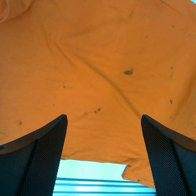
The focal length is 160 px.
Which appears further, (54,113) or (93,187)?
(93,187)

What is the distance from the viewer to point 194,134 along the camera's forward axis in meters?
0.461

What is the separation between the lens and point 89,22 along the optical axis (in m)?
0.293

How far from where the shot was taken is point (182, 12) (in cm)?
31.7

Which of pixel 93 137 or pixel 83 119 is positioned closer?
pixel 83 119

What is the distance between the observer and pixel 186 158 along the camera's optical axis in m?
0.068

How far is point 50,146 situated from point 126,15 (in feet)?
0.929

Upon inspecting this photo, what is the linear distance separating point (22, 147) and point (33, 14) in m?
0.264

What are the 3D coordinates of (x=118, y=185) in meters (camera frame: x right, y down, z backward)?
(0.062, 0.268, -0.485)

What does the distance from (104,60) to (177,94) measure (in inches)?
8.32

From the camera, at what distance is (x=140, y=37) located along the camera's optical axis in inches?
12.64

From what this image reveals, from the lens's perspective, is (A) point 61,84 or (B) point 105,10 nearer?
(B) point 105,10

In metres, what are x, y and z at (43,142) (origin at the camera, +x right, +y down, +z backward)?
(-0.032, 0.026, -0.096)

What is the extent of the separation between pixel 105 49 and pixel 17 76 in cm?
17.5

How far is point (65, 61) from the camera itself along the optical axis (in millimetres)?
313

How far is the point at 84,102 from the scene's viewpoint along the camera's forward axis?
0.354 meters

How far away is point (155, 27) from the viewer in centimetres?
31.9
